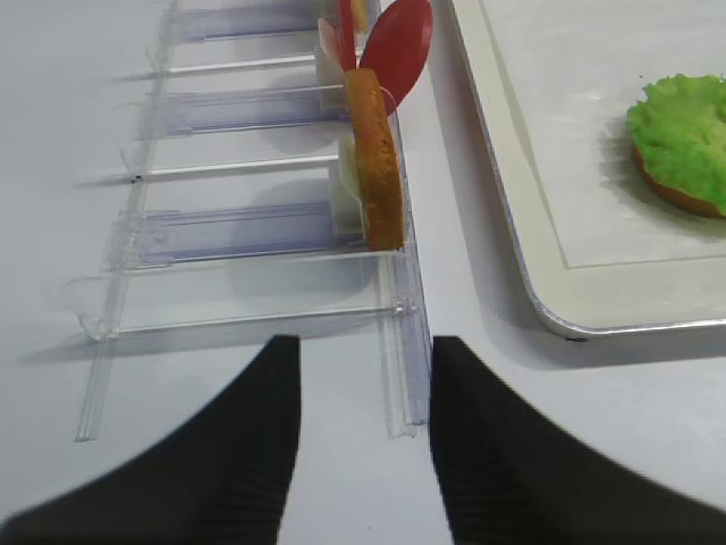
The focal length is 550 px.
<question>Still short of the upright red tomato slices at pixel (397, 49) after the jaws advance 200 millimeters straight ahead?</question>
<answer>yes</answer>
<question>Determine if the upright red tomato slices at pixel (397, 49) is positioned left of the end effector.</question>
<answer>no</answer>
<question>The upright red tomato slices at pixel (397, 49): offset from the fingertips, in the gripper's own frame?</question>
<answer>23 millimeters to the right, 57 millimeters up, 276 millimeters forward</answer>
